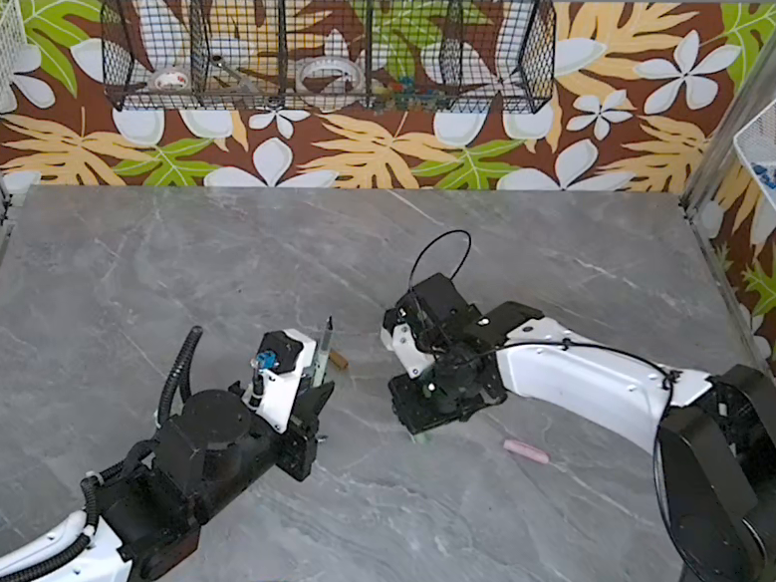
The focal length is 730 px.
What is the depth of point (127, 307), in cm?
110.0
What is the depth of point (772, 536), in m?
0.49
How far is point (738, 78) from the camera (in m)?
1.08
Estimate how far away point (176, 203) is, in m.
1.23
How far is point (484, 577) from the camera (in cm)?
84.9
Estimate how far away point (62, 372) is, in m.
1.02
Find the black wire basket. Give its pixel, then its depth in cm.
(201, 27), 98.4 cm
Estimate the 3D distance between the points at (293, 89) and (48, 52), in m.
0.37
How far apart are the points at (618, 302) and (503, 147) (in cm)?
30.3
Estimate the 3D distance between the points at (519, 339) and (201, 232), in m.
0.67
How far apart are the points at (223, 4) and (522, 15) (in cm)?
39.4
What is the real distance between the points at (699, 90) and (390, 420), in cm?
68.2
